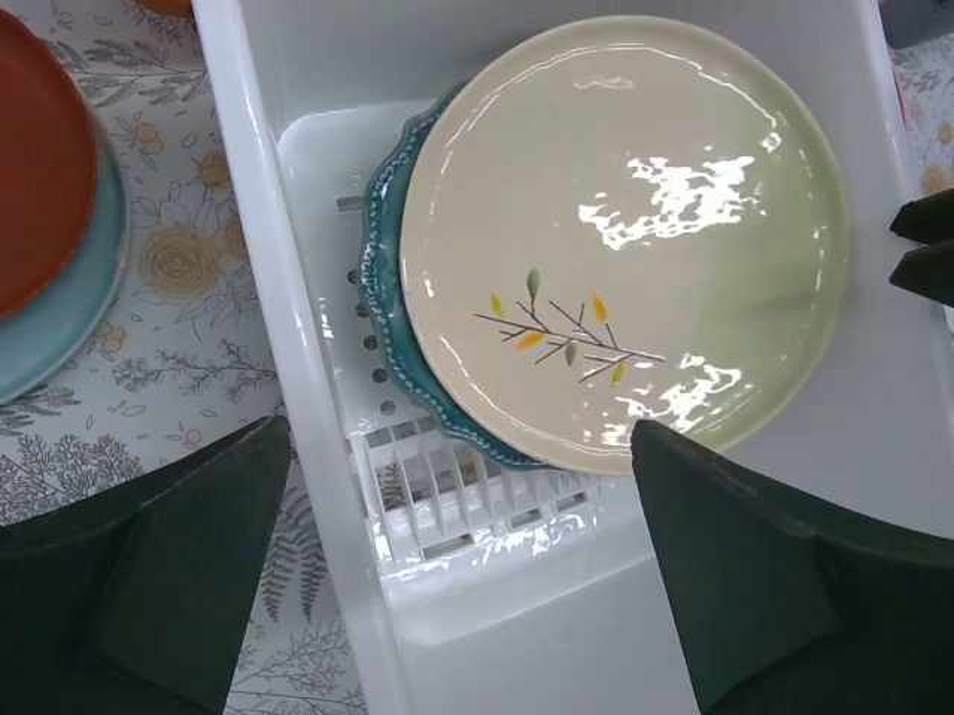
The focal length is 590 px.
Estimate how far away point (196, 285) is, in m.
0.313
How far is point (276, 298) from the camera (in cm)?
16.5
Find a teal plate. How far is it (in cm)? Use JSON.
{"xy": [379, 286], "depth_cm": 26.1}
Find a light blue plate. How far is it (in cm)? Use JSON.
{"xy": [45, 331], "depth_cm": 28.2}
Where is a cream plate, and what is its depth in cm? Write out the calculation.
Position in the image: (628, 239)
Endpoints: (407, 296), (842, 187)
Size in the image = √((842 − 407)² + (296 − 187)²) = 448 px
Physical size ≈ 20.6 cm
Depth = focal length × physical size ÷ size in the image = 590 × 20.6 ÷ 448 = 27.1 cm
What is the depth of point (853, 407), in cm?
29.0
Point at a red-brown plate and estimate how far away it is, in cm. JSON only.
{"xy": [48, 145], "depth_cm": 28.1}
